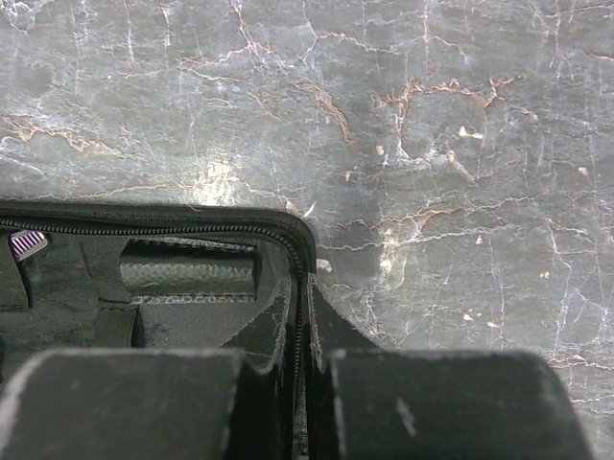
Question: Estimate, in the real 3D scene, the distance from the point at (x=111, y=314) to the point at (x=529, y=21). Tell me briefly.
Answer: ~7.8in

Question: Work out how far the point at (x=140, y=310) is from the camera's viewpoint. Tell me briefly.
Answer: The point at (x=140, y=310) sits about 6.3in away.

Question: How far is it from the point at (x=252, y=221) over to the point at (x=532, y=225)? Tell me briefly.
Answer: About 4.4in, straight-line.

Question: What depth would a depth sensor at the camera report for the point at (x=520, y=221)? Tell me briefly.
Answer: Looks like 5.8in.

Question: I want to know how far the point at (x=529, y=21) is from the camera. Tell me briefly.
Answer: About 5.2in.

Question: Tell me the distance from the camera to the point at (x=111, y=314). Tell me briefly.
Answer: The camera is 6.3in from the point at (x=111, y=314).

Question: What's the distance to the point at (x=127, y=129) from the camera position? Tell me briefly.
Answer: Roughly 6.0in from the viewpoint.

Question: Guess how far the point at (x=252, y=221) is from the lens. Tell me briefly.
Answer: Close to 6.0in.

